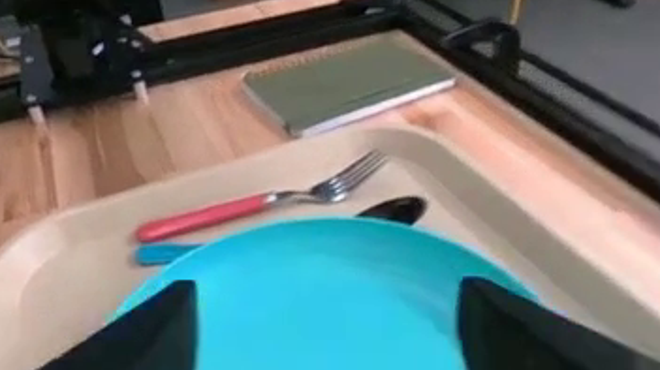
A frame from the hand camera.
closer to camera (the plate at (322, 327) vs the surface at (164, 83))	The plate at (322, 327).
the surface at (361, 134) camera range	535 mm.
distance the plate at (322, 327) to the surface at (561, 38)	2799 mm.
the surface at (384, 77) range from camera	639 mm.
